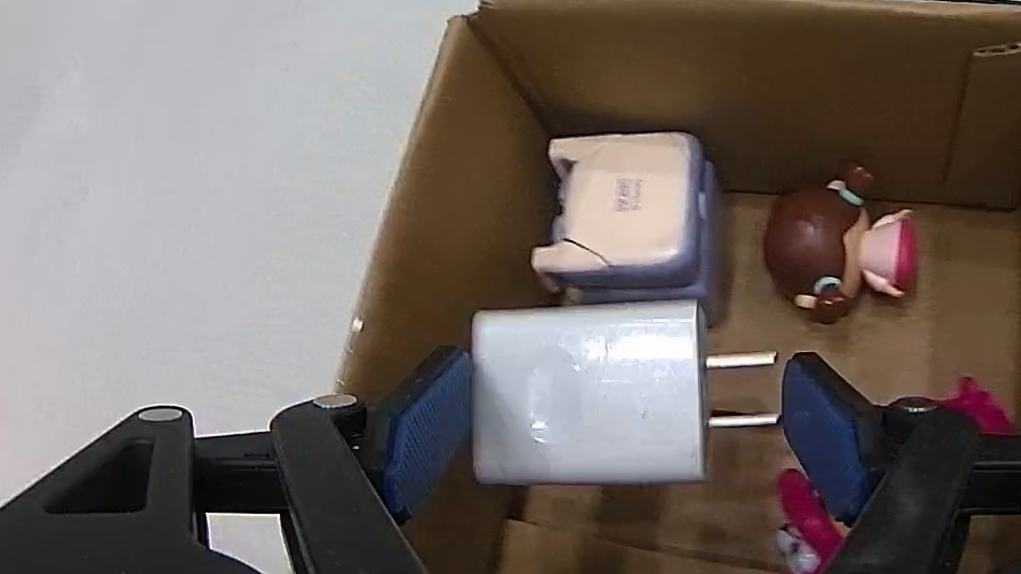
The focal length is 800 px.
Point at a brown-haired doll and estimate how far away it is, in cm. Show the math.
Pixel: (826, 247)
Edge pixels: (772, 277), (909, 216)
Size in the image = sqrt((909 - 772)^2 + (277 - 216)^2) = 150 px
Actual size ≈ 4.1 cm
Distance from the camera = focal length * actual size / size in the image = 800 * 4.1 / 150 = 21.9 cm
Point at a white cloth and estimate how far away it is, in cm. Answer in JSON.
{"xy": [96, 111], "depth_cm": 37.7}
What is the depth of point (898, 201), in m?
0.228
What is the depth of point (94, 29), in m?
0.416
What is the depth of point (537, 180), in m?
0.224
